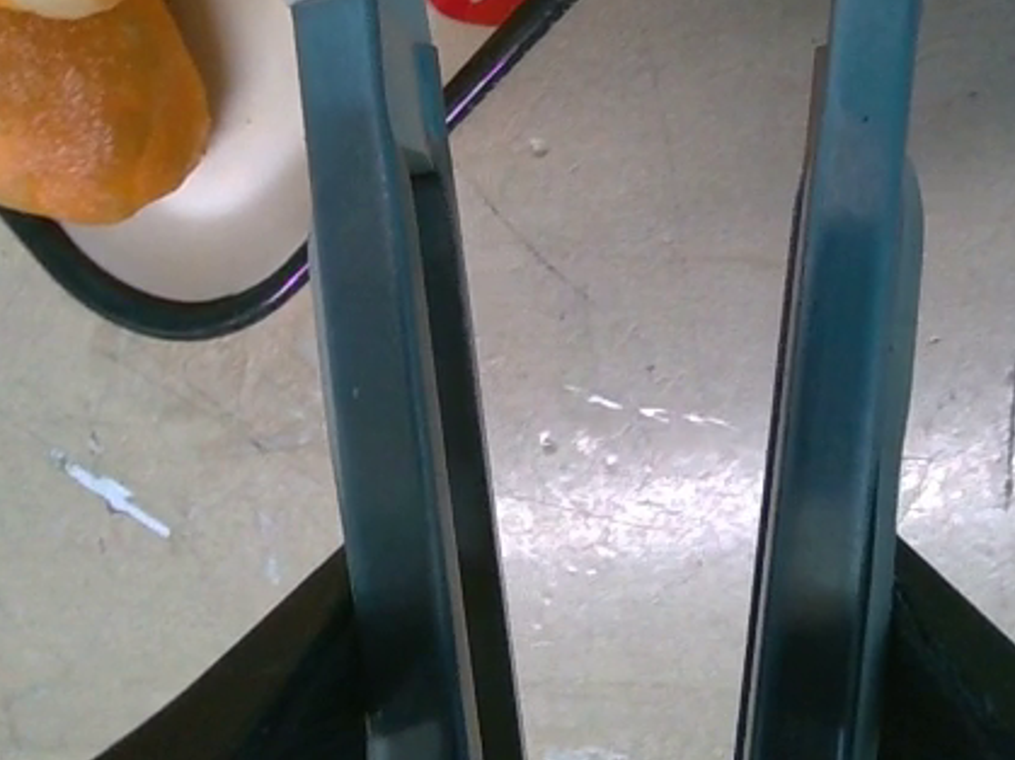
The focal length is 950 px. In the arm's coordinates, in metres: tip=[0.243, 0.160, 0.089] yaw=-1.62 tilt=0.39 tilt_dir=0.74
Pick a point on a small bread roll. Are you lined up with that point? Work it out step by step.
Small bread roll: pixel (66, 119)
Going straight down, the gripper lands at: (755, 325)
Offset right in the image ≈ -0.114 m
Offset up in the image ≈ 0.039 m
Image right, in the arm's axes = (cos(yaw), sin(yaw)) = (cos(-1.62), sin(-1.62)) = (-0.049, -0.999)
Image up, in the arm's axes = (-sin(yaw), cos(yaw)) = (0.999, -0.049)
Move = offset right × image right + offset up × image up = -0.114 × (-0.049, -0.999) + 0.039 × (0.999, -0.049) = (0.045, 0.112) m
New position = tip + move = (0.243, 0.160) + (0.045, 0.112) = (0.288, 0.272) m
Distance to move = √(0.045² + 0.112²) = 0.121 m
Lined up (within 0.02 m)? 0.121 ≥ 0.02, so no
